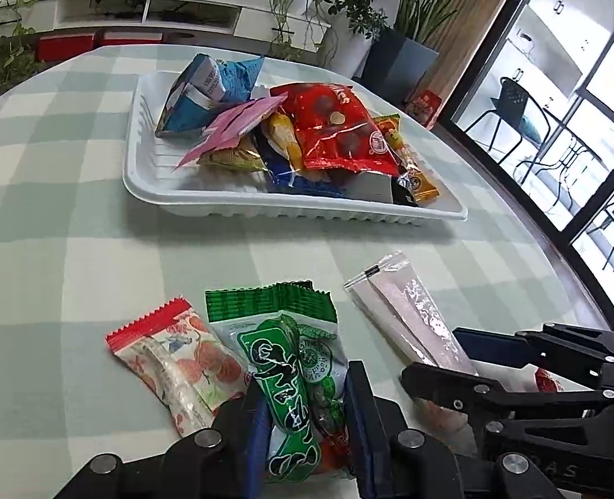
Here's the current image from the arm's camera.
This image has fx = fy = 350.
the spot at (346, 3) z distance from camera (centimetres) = 192
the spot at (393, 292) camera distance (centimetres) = 23
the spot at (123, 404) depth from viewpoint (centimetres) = 13
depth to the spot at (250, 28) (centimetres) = 178
